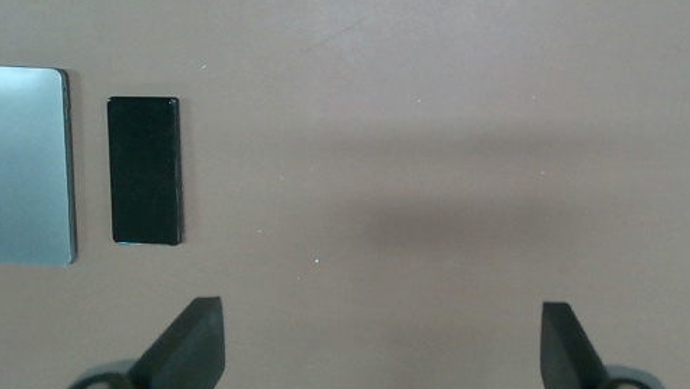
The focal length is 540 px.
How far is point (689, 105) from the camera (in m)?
0.550
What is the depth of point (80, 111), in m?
0.562
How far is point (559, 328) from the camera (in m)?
0.132
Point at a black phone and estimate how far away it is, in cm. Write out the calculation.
Location: (143, 122)
Opposite edges: (142, 97), (147, 243)
Size in the image = sqrt((147 - 142)**2 + (243 - 97)**2) = 146 px
Real size ~ 15.4 cm
Distance = focal length * real size / size in the image = 540 * 15.4 / 146 = 57.0 cm
